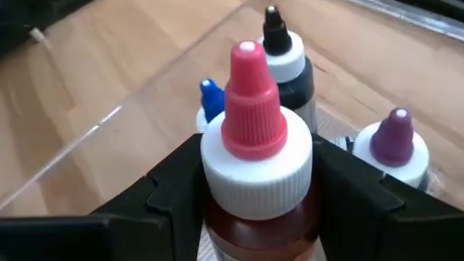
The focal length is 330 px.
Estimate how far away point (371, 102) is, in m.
0.251
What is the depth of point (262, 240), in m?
0.079
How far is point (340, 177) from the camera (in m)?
0.075
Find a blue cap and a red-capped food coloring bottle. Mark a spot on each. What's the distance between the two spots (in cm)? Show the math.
Blue cap: at (211, 91), depth ≈ 14.5 cm
Red-capped food coloring bottle: at (260, 216), depth ≈ 7.6 cm
Difference in the image plane ≈ 3.3 cm
Depth difference = 14.5 - 7.6 = 6.9 cm
Total distance = √(difference in the image plane² + depth difference²) = √(3.3² + 6.9²) = 7.6 cm
